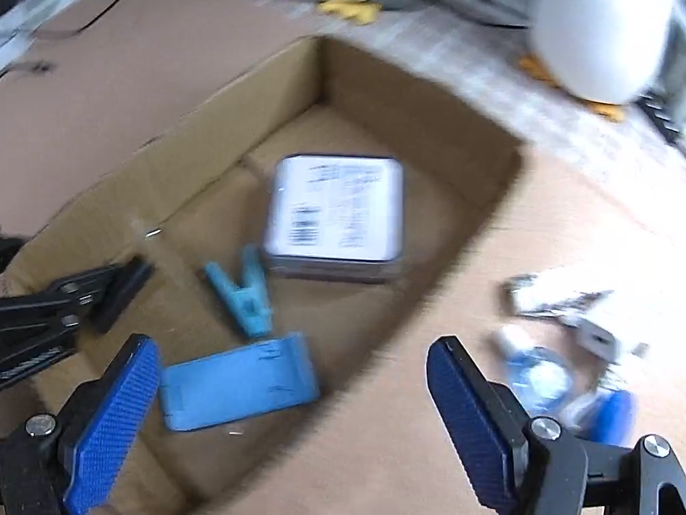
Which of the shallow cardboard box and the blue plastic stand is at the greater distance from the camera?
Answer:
The shallow cardboard box is further away.
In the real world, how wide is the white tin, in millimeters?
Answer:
Close to 73 mm.
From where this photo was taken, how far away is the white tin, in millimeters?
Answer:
Its depth is about 225 mm.
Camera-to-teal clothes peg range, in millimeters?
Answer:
It's 225 mm away.
